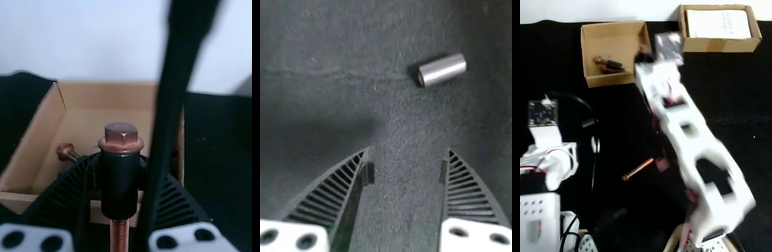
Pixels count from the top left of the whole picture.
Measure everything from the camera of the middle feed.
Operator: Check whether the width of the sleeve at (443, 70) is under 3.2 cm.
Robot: yes
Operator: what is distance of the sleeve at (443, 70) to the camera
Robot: Around 180 mm.
